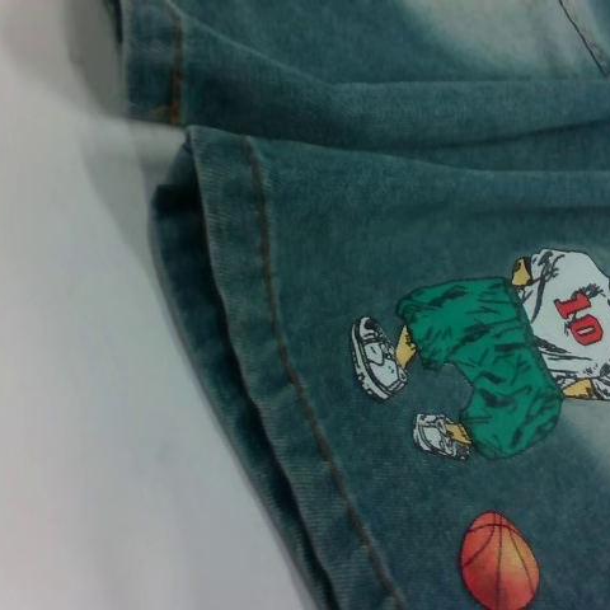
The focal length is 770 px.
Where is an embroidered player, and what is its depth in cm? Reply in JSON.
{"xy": [538, 339], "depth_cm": 26.7}
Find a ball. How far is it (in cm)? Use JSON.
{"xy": [498, 564], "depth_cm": 21.6}
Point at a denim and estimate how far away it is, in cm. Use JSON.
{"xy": [380, 151], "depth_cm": 24.7}
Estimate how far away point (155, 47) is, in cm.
20.3
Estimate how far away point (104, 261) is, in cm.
19.0
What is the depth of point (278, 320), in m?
0.20
